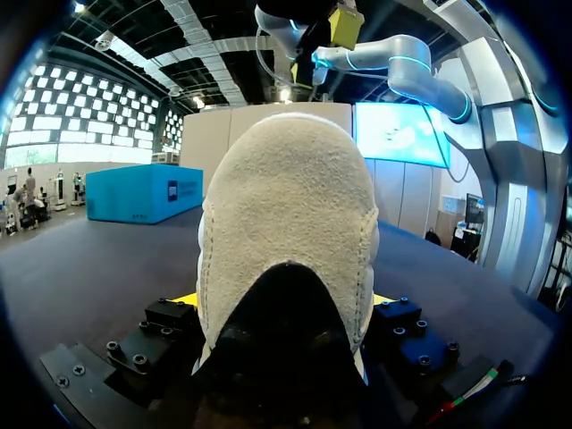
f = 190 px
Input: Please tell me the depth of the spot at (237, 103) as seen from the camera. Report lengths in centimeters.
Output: It's roughly 474.5 centimeters from the lens.
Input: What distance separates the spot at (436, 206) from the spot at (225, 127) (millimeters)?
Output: About 3275 millimeters.
